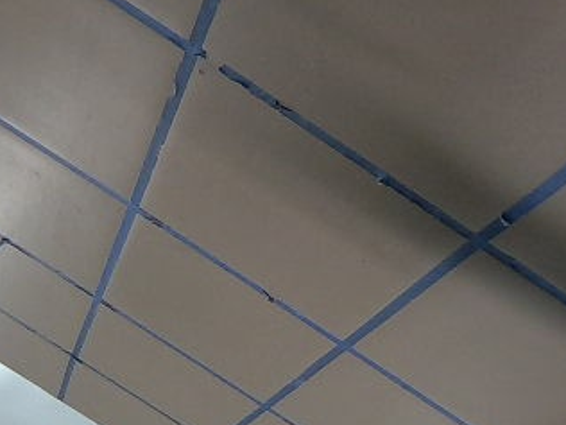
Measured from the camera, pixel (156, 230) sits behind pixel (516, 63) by 12.7 in.
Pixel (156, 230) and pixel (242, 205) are 5.2 in apart.
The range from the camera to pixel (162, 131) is 26.2 in.
